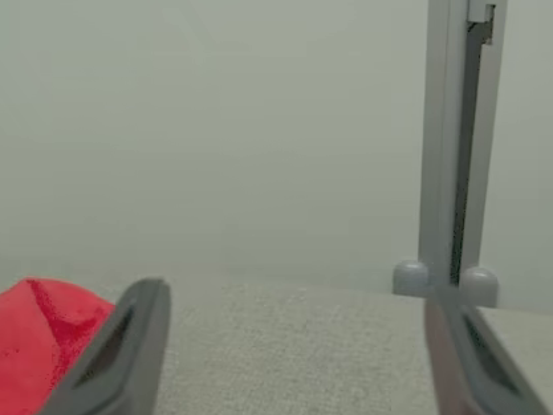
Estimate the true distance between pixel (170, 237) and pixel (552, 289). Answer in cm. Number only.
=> 44.3
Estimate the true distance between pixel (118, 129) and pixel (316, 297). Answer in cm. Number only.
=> 43.4
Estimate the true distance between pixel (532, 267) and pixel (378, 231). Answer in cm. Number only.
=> 16.3
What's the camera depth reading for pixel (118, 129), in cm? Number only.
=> 77.0
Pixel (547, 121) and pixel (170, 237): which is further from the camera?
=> pixel (170, 237)
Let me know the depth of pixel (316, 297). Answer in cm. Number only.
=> 41.8
